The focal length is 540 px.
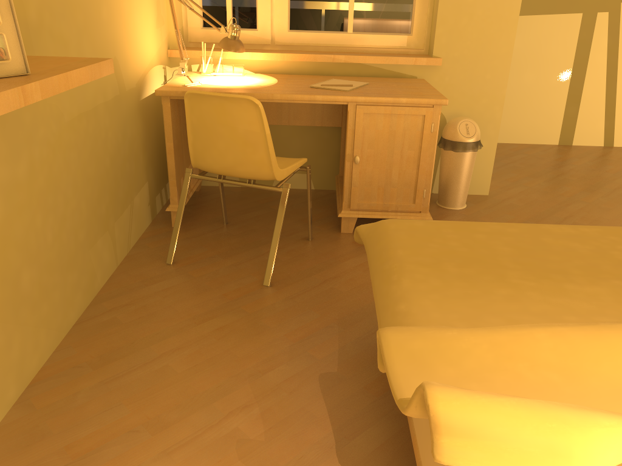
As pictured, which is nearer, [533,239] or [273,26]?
[533,239]

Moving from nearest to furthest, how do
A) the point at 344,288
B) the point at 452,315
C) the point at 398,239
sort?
the point at 452,315 → the point at 398,239 → the point at 344,288

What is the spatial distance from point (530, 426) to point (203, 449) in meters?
0.92

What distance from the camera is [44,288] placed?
1.78 m

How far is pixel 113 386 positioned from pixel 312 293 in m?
0.88

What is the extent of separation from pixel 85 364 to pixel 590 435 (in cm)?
152

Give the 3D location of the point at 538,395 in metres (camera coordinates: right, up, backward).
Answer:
(0.46, -0.33, -1.10)

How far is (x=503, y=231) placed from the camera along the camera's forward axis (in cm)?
186

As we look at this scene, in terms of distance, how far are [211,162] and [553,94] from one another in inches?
136

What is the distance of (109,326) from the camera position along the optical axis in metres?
2.01

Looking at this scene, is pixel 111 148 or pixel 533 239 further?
pixel 111 148

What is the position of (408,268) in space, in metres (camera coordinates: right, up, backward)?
(0.29, -0.10, -1.59)

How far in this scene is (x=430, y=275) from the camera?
1555mm

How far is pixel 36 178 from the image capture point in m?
1.71

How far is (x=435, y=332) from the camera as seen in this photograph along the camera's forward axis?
1205mm

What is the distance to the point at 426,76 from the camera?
319 cm

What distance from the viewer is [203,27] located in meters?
3.24

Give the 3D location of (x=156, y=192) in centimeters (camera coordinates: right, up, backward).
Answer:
(-86, 23, -300)

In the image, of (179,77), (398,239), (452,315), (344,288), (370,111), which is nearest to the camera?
(452,315)

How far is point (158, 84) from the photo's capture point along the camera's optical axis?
2.96m

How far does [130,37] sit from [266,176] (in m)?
0.95

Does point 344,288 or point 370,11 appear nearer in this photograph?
point 344,288

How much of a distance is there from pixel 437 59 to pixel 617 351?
2.30 metres
